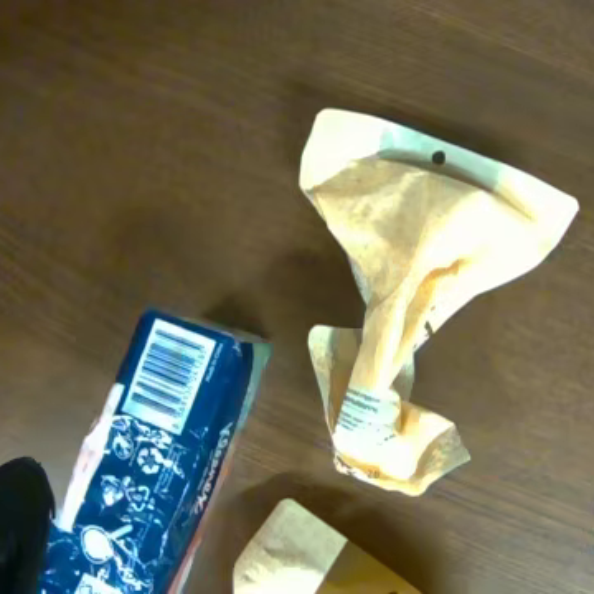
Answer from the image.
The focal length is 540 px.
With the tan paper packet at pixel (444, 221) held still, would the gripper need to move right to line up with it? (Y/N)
Y
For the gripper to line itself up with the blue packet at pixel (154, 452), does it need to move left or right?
left
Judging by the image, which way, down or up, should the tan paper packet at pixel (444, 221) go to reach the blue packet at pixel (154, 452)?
down
